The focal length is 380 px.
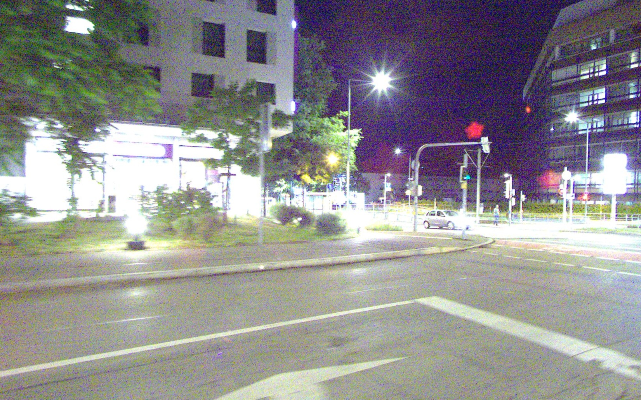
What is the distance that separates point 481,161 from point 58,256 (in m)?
39.6

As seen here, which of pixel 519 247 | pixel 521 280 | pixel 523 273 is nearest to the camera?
pixel 521 280

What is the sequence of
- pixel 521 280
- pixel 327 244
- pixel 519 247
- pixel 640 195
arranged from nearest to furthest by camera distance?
pixel 521 280 < pixel 327 244 < pixel 519 247 < pixel 640 195

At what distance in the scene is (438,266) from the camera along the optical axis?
28.4ft

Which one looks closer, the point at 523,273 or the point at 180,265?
the point at 180,265

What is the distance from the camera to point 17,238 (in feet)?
30.2

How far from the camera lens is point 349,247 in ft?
34.2

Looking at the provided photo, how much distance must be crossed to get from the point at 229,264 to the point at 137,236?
4780 mm

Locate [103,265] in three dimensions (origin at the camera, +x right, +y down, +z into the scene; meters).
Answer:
(-4.04, 1.18, 6.97)

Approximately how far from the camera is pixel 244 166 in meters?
14.7

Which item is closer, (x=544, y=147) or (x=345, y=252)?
(x=345, y=252)

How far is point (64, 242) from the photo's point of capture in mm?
9138

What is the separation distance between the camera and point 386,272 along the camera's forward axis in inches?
305

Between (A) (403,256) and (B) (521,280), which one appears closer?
(B) (521,280)

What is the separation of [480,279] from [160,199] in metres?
9.53

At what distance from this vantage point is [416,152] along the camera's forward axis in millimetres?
23495

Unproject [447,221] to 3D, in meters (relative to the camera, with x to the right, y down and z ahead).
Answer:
(9.09, 1.48, 27.90)

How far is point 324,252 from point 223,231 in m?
4.89

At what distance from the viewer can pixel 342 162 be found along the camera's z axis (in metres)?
34.3

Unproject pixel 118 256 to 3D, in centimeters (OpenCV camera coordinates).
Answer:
(-421, 113, 777)

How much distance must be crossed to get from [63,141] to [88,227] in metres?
3.37

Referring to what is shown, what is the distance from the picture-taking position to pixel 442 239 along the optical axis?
14.4 m

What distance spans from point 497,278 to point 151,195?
9.92 meters
